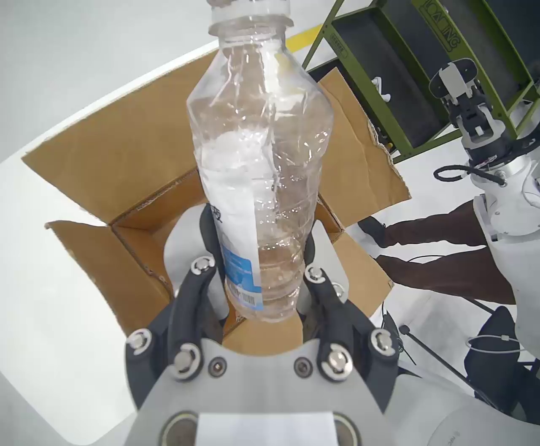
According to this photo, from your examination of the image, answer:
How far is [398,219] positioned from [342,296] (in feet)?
5.126

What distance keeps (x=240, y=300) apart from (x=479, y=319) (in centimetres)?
219.3

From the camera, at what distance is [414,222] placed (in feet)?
3.429

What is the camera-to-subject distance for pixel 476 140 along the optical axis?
0.880ft

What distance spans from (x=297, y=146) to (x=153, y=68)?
1.402 metres

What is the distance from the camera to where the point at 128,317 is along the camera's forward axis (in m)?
0.190

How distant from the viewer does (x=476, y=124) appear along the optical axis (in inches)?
10.16

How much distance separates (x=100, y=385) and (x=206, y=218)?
1.768 feet

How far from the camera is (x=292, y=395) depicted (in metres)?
0.050

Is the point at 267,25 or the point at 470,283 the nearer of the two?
the point at 267,25

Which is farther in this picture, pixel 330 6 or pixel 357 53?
pixel 330 6

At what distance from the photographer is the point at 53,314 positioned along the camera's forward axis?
1.248ft

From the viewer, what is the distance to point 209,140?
0.257ft

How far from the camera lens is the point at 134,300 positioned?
0.217m

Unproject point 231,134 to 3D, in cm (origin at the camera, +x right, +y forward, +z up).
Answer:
(-1.2, 7.4, 3.3)

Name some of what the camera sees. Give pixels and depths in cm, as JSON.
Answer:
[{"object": "box", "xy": [127, 139], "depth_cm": 23.2}, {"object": "bottle", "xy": [259, 178], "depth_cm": 8.0}]

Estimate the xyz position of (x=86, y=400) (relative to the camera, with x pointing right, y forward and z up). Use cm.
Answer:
(-37.4, 38.2, -37.2)

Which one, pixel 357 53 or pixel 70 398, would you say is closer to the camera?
pixel 70 398
